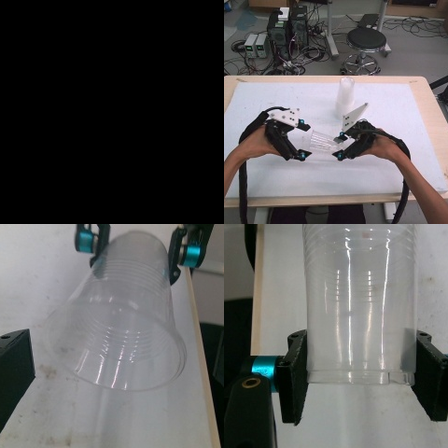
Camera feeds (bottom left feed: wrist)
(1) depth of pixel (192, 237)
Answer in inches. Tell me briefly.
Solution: 6 in or so.
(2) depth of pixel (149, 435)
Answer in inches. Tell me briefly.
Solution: 8 in or so.
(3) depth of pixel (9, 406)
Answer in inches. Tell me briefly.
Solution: 3 in or so.
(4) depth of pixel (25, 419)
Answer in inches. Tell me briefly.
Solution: 8 in or so.
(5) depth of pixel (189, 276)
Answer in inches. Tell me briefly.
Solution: 13 in or so.
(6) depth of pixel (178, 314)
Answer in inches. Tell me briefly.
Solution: 11 in or so.
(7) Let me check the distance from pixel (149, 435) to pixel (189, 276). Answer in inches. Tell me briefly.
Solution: I get 10 in.
